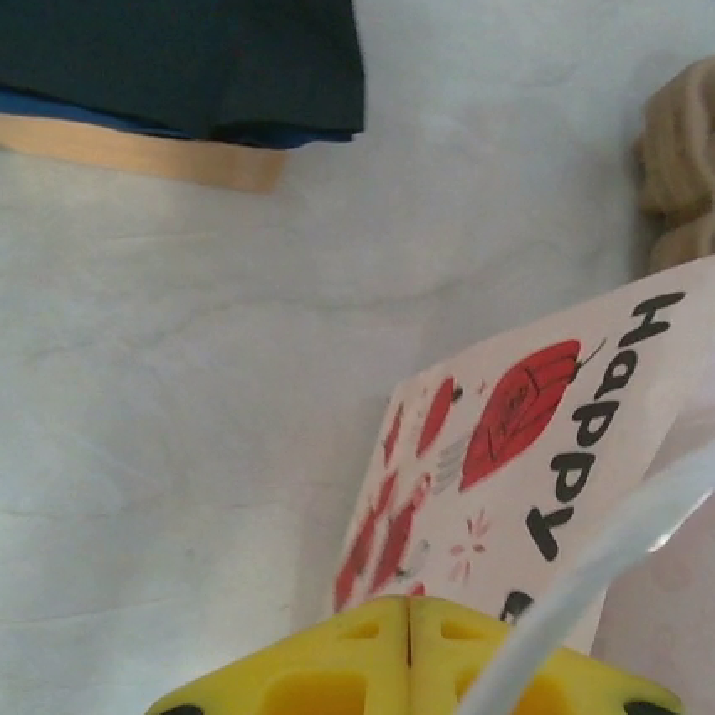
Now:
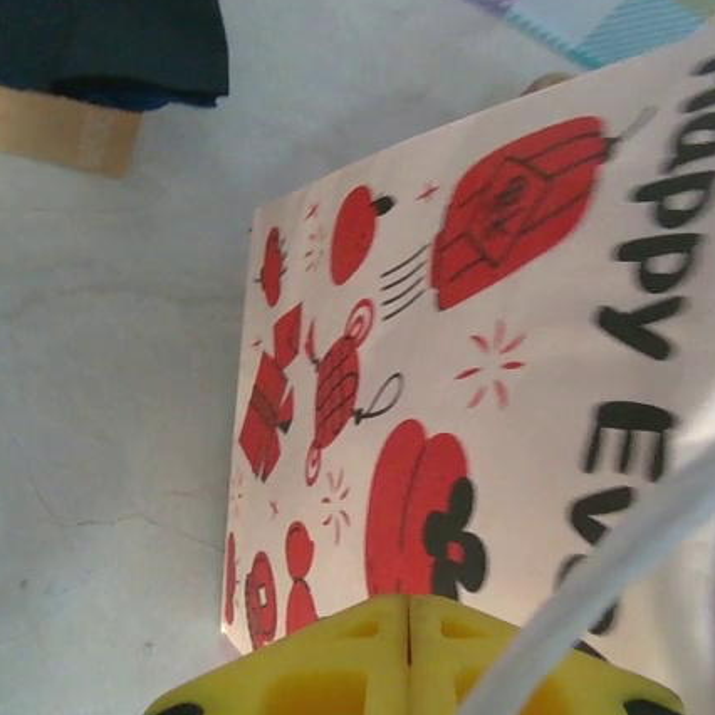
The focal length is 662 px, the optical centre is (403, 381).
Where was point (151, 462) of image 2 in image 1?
[290, 456]
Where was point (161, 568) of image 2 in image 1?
[295, 545]
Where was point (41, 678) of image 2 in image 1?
[202, 627]
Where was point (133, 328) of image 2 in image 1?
[278, 336]
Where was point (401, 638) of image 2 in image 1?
on the gripper
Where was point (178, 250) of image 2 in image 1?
[318, 261]
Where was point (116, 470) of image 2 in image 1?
[261, 462]
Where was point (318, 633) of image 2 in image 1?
on the gripper
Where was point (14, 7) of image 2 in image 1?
[181, 56]
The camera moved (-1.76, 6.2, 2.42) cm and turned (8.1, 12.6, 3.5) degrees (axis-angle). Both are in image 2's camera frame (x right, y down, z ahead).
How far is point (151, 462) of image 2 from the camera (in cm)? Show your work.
In image 1: (290, 456)
Lens distortion: small
Without the rotation = (290, 456) rotated by (-8.1, -12.6, -3.5) degrees = (134, 574)
Disparity in y = 574 - 462 = 112 px
Pixels from centre = 574 - 381 = 193 px
Depth = (focal length * move down - pixels from centre * move ahead) / disparity = (662 * 6.2 - 193 * 2.42) / 112 = (4104.4 - 467.06) / 112 = 3637.34 / 112 = 32.5 cm
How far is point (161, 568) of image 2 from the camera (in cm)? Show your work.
In image 1: (295, 545)
Lens distortion: small
Without the rotation = (295, 545) rotated by (-8.1, -12.6, -3.5) degrees = (142, 675)
Disparity in y = 675 - 568 = 107 px
Pixels from centre = 675 - 381 = 294 px
Depth = (focal length * move down - pixels from centre * move ahead) / disparity = (662 * 6.2 - 294 * 2.42) / 107 = (4104.4 - 711.48) / 107 = 3392.92 / 107 = 31.7 cm
